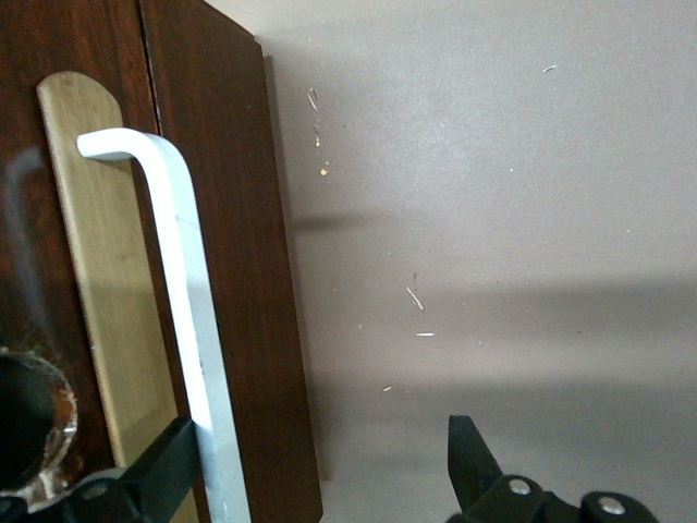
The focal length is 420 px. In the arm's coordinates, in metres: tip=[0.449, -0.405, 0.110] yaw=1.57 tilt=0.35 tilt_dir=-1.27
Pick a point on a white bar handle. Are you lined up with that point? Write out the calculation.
White bar handle: at (168, 177)
Going straight down, the gripper lands at: (398, 325)
Gap right in the image ≈ -0.038 m
Gap up in the image ≈ 0.095 m
Image right, in the arm's axes = (cos(yaw), sin(yaw)) = (cos(1.57), sin(1.57)) = (0.001, 1.000)
Image up, in the arm's axes = (-sin(yaw), cos(yaw)) = (-1.000, 0.001)
Move = gap right * image right + gap up * image up = -0.038 * (0.001, 1.000) + 0.095 * (-1.000, 0.001) = (-0.095, -0.038) m
Goal = tip + move = (0.449, -0.405) + (-0.095, -0.038) = (0.354, -0.443) m
Distance to move = sqrt((-0.095)^2 + (-0.038)^2) = 0.102 m
Lined up (within 0.02 m)? 0.102 >= 0.02, so no
